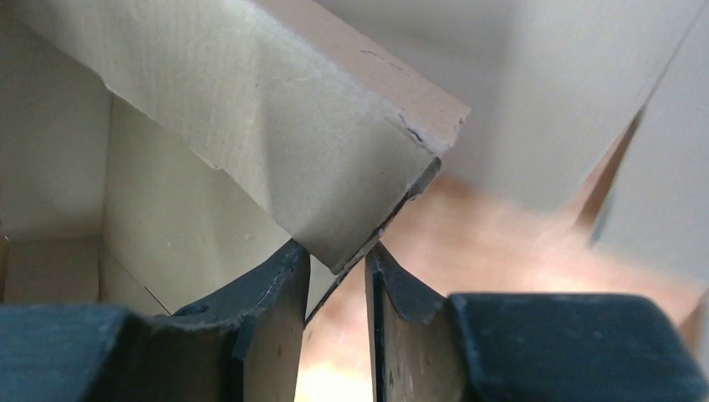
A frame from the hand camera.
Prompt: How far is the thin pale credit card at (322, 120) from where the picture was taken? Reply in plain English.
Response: I can't find the thin pale credit card in this picture.

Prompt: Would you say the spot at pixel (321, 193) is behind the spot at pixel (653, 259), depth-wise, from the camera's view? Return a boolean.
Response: false

